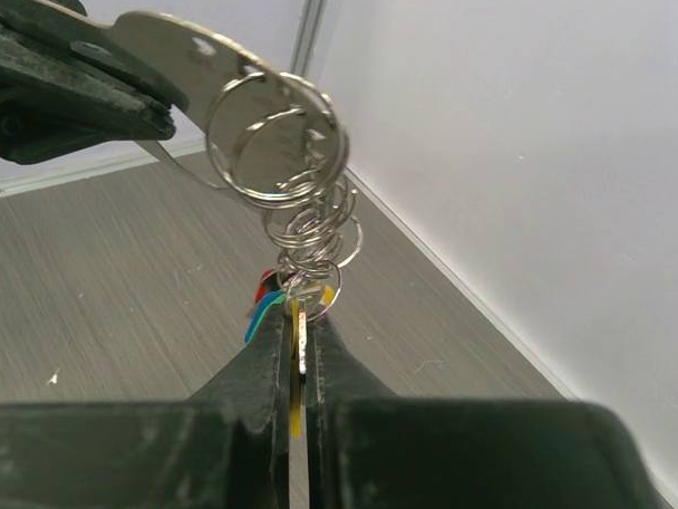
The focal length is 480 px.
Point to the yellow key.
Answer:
(293,375)

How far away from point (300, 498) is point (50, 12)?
0.536m

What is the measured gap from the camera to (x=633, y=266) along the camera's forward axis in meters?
0.650

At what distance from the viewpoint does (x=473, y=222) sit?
814 millimetres

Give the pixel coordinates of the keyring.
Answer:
[145,41]

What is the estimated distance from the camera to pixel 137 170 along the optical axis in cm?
80.3

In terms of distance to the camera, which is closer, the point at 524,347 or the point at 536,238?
the point at 536,238

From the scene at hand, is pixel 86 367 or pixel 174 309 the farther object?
pixel 174 309

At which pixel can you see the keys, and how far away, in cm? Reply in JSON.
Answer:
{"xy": [300, 341], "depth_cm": 11.2}

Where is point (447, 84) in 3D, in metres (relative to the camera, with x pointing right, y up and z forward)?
(0.169, 0.267, 0.768)

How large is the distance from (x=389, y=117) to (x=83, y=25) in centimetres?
81.0

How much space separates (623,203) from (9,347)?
78.3cm

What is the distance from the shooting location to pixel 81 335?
58.6 centimetres

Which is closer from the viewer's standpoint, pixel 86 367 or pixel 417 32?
pixel 86 367

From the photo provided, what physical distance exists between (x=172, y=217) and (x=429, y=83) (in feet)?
1.534

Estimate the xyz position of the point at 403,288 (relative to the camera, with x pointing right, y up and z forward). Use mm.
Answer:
(104, -56, 802)

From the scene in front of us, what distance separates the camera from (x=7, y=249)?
24.93 inches

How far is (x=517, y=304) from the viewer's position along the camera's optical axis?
0.800 meters

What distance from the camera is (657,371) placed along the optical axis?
26.34 inches

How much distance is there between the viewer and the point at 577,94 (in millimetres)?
636
